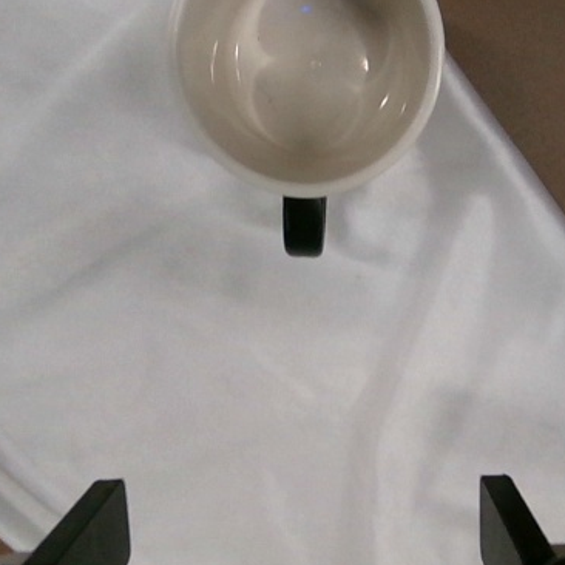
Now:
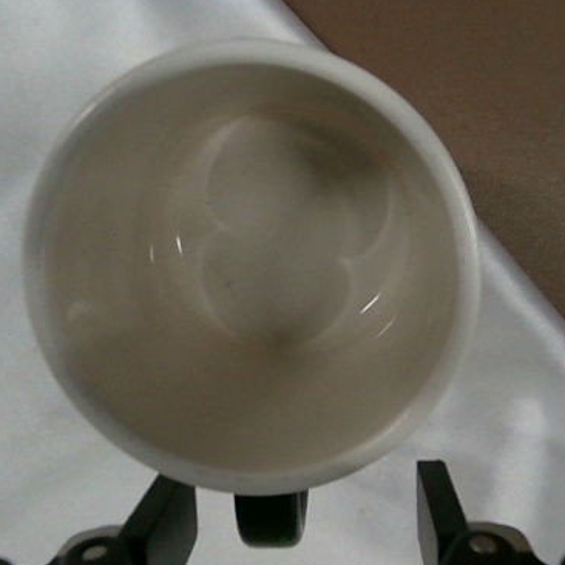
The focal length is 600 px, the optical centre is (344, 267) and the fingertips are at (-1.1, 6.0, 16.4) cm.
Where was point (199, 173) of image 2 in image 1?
[253, 15]
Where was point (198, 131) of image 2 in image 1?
out of view
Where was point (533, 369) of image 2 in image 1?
[483, 172]
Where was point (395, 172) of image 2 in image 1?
[396, 20]
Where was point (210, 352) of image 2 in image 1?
[257, 145]
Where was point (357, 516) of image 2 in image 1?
[354, 280]
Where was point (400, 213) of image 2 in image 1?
[396, 53]
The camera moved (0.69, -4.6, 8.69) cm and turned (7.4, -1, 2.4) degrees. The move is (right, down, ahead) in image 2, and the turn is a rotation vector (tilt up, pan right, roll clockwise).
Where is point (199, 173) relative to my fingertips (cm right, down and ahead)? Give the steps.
In image 1: (253, 15)
Lens distortion: small
Corrected for the turn = (253, 15) rotated by (-7.4, 1, -2.4) degrees = (259, 106)
Parallax in y = 106 - 173 = -67 px
Pixels from centre = 106 - 267 = -161 px
Depth = (focal length * move down - pixels from centre * move ahead) / parallax = (600 * (-4.6) - (-161) * 8.69) / (-67) = (-2760 - (-1399.09)) / (-67) = -1360.91 / (-67) = 20.3 cm
Right of the camera = (x - centre x) * depth / focal length = (199 - 344) * 20.3 / 600 = -4.9 cm
Down from the camera = (y - centre y) * depth / focal length = (173 - 267) * 20.3 / 600 = -3.2 cm
From the fingertips = (right, down, depth) - fingertips = (-4.9, -3.2, 20.3) - (-1.1, 6.0, 16.4) = (-3.8, -9.2, 3.9) cm
Would closing now pinch that exact spot? no
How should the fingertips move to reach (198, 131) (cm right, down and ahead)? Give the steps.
In image 1: out of view, so can't triangulate
Depth by eye: about 18.0 cm
Right of the camera = (x - centre x) * depth / focal length = (198 - 344) * 18.0 / 600 = -4.4 cm
Down from the camera = (y - centre y) * depth / focal length = (131 - 267) * 18.0 / 600 = -4.1 cm
From the fingertips = (right, down, depth) - fingertips = (-4.4, -4.1, 18.0) - (-1.1, 6.0, 16.4) = (-3.3, -10.1, 1.6) cm
Would closing now pinch that exact spot? no
